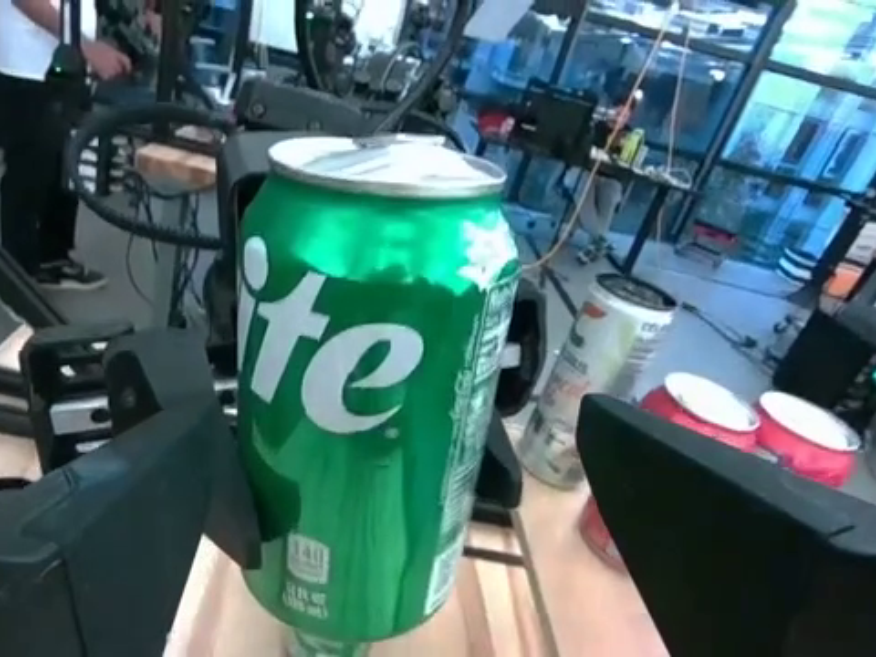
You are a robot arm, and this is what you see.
- Suppose a robot must pull the red can at pixel x=813, y=444, not push it, so it ends up further off-centre in the image. Which side of the red can at pixel x=813, y=444 should the gripper hold, left or right?
- Right
- Seen from behind a backlit sign showing this photo, does the red can at pixel x=813, y=444 appear to the left or right of the green Sprite can at pixel x=380, y=258?
- Left
- Suppose the green Sprite can at pixel x=380, y=258 and the red can at pixel x=813, y=444 traded spots. Would the green Sprite can at pixel x=380, y=258 then be farther from the camera than the red can at pixel x=813, y=444?
- Yes
- By the rule that equal-sized things look smaller with distance, which of two equal-sized objects at these positions would seem largest, the green Sprite can at pixel x=380, y=258 or the red can at pixel x=813, y=444?
- The green Sprite can
